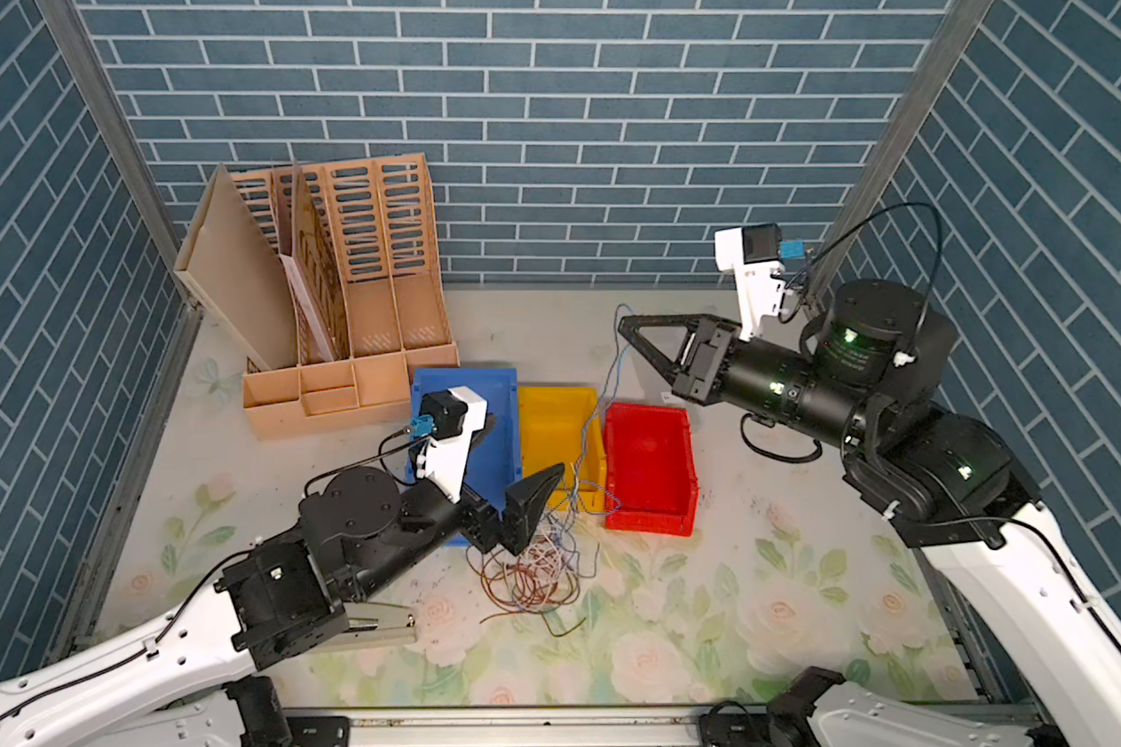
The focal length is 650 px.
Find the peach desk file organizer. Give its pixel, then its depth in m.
(343, 254), 1.161 m
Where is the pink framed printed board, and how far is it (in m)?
(306, 271), 0.904 m
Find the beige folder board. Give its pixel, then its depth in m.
(226, 255), 0.990 m
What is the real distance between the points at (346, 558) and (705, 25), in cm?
83.2
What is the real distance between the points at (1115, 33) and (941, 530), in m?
0.64
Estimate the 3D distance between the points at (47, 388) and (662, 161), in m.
0.95
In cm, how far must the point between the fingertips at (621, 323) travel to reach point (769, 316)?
12.0
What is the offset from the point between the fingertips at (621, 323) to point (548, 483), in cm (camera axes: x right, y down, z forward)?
-6.3, 14.4, 1.3
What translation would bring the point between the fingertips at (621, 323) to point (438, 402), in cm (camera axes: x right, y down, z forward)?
-15.8, 6.5, -5.9
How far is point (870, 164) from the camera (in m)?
1.06
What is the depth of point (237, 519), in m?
0.94
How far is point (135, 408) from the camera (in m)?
1.09
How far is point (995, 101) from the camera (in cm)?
84.6
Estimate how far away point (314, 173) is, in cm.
102.9
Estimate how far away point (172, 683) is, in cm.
45.7
